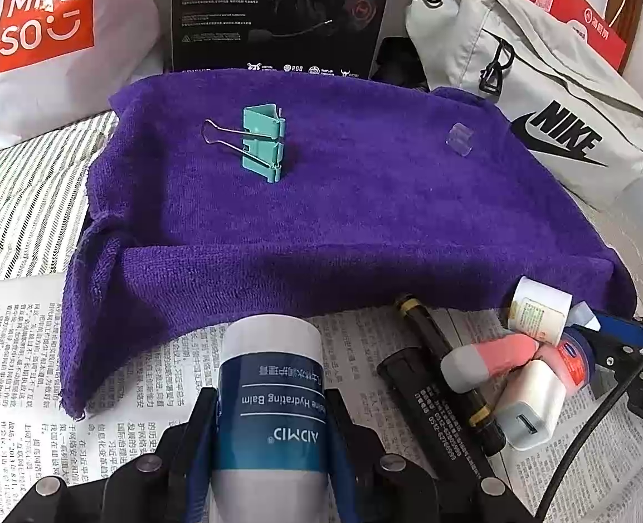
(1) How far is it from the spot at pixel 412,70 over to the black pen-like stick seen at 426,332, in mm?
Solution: 398mm
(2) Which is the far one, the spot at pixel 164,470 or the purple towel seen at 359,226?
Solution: It's the purple towel seen at 359,226.
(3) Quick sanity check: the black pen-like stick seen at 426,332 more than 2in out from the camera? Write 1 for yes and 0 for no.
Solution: 1
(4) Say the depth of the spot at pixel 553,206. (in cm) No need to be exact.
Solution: About 24cm from the camera.
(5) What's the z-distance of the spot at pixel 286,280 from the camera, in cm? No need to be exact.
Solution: The depth is 13cm.
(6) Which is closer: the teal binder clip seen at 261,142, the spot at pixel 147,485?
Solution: Going with the spot at pixel 147,485.
